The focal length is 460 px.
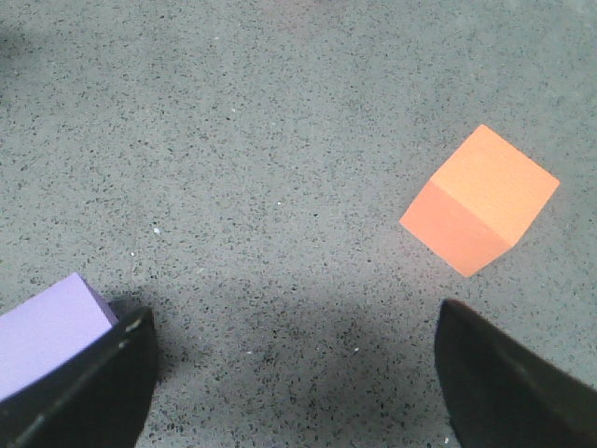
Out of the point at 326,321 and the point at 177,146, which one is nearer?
the point at 326,321

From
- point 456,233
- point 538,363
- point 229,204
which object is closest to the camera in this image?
point 538,363

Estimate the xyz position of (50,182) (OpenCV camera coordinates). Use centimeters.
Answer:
(-16.3, -2.0, 30.8)

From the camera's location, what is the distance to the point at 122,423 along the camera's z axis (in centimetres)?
9.2

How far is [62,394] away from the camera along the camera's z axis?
2.96 inches

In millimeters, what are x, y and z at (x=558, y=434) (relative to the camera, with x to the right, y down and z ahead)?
(37, 31, 65)

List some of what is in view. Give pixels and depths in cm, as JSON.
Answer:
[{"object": "lilac cube", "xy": [47, 329], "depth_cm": 21.4}]

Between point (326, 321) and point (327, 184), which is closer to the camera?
point (326, 321)

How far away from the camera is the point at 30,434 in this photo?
0.06 metres

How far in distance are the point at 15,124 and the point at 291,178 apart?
0.643 ft

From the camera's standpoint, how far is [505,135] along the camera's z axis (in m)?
0.37

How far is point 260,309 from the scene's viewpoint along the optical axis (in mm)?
289

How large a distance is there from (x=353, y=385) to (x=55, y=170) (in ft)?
0.78

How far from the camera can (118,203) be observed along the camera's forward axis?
0.31 metres

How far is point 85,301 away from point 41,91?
0.19 m

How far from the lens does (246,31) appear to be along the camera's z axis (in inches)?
15.22

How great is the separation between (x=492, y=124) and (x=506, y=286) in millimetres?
137

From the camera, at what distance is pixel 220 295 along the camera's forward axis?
0.29 metres
